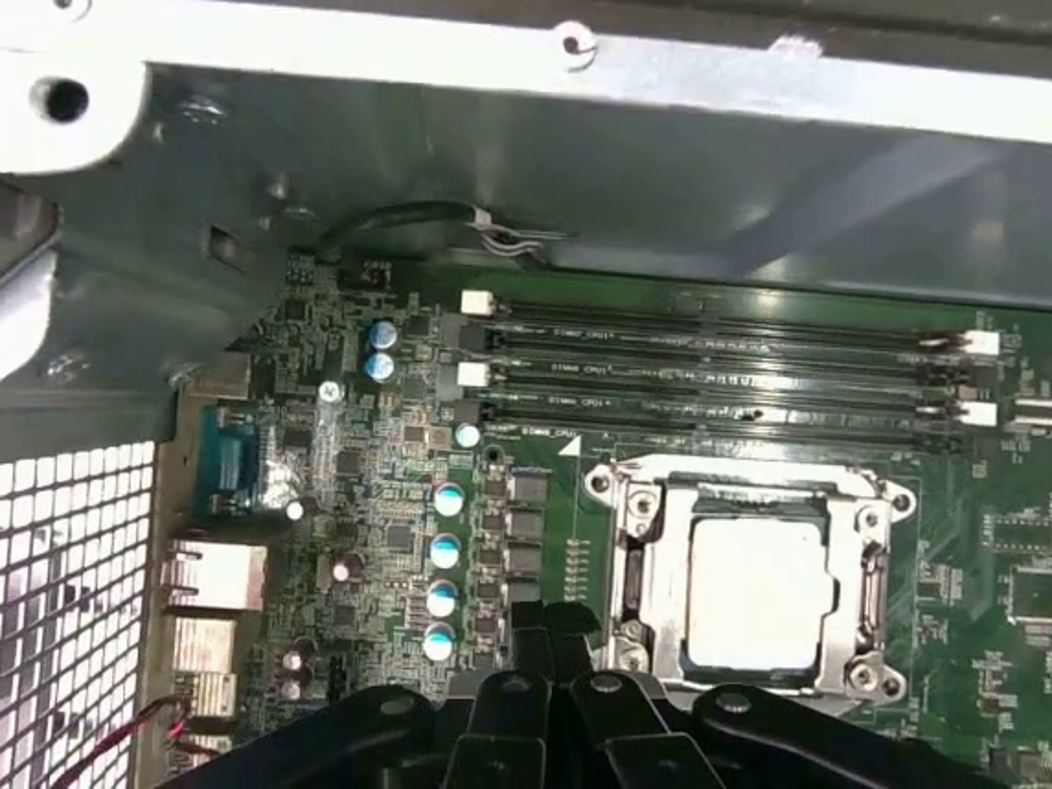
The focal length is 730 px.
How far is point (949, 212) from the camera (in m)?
0.138
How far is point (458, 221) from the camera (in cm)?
17.1
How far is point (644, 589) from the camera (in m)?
0.213
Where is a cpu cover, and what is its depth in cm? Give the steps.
Pixel: (745, 475)
Edge pixels: (615, 572), (885, 589)
Span in the image = sqrt((885 - 615)**2 + (589 - 572)**2) = 271 px
Real span ~ 8.1 cm
Distance = focal length * real span / span in the image = 730 * 8.1 / 271 = 21.8 cm
